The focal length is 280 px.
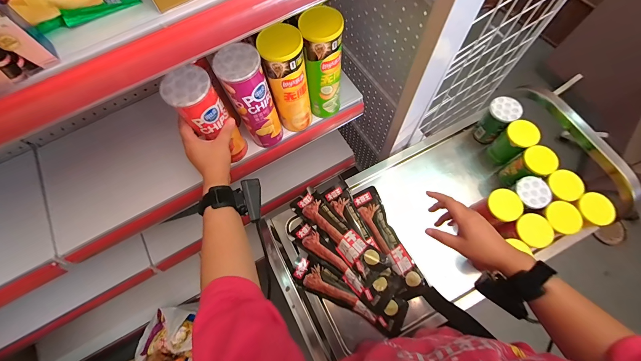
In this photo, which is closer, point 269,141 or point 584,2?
point 269,141

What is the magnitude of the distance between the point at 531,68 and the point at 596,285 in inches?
43.80

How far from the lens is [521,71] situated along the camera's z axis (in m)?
1.543

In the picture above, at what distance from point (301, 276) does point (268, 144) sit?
1.026ft

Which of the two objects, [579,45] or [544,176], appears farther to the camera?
[579,45]

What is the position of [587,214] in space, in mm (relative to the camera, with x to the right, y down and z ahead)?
(556, 71, 592)

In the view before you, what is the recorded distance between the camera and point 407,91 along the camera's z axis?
0.540 metres

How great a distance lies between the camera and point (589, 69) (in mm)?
1365

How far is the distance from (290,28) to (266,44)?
4.6 centimetres

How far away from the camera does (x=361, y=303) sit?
0.621m

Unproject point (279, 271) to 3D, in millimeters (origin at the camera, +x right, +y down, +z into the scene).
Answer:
(-80, 175, 549)

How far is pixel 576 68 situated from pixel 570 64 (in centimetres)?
3.3

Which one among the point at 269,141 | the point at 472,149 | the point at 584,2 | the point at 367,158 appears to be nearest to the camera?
the point at 269,141

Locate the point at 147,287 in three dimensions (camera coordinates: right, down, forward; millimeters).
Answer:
(-910, 561, 1493)

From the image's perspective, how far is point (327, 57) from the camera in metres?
0.471

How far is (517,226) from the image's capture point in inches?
23.37

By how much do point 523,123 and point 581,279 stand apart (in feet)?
3.788

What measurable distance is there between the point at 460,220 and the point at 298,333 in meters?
0.345

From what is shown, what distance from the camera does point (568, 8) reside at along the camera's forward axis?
4.422 ft

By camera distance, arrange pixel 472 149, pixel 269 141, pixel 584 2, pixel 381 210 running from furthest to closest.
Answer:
pixel 584 2, pixel 472 149, pixel 381 210, pixel 269 141

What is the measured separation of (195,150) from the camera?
0.450 meters

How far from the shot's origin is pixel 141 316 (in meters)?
1.458

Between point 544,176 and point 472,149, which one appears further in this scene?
point 472,149
